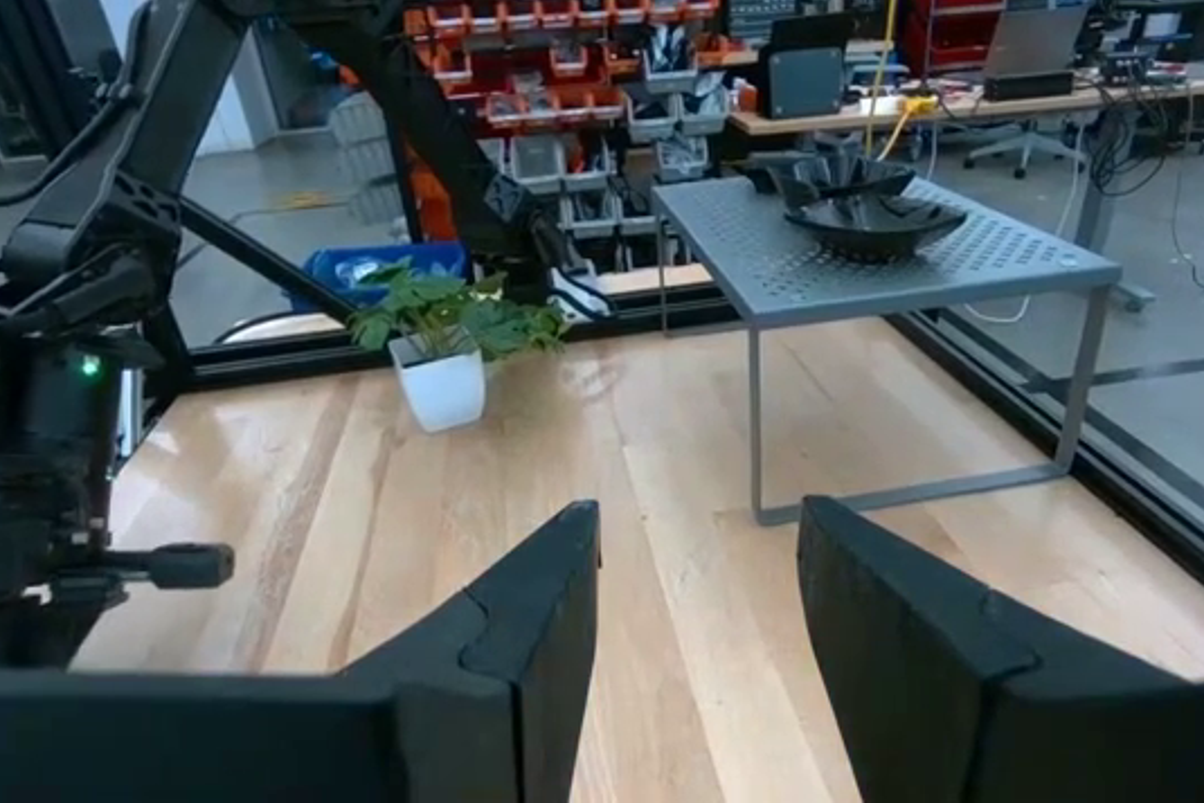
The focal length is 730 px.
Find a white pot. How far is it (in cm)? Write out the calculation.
Pixel: (442, 383)
Endpoints: (402, 389), (483, 367)
Apparent size = √((483 - 402)² + (389 - 367)²) = 84 px
Physical size ≈ 6.7 cm
Distance = focal length · physical size / apparent size = 730 · 6.7 / 84 = 58.2 cm
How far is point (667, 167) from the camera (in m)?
2.300
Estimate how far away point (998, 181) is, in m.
3.880
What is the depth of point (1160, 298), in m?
2.735
